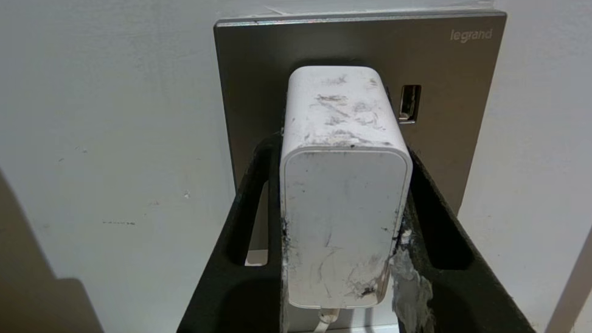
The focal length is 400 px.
the grey wall socket at (x=358, y=50)–the white adapter at (x=344, y=184) distance - 4.9 cm
the white adapter at (x=344, y=184) depth value - 9.3 cm
pixel (x=481, y=269) depth (from camera) - 7.9 cm
depth to the grey wall socket at (x=358, y=50) - 12.1 cm
camera-nearest of pixel (x=494, y=117) and pixel (x=157, y=18) - Pixel (x=157, y=18)
distance from pixel (x=485, y=34) to pixel (x=85, y=326) - 21.4 cm
sensor-to-pixel (x=376, y=322) distance - 20.4 cm
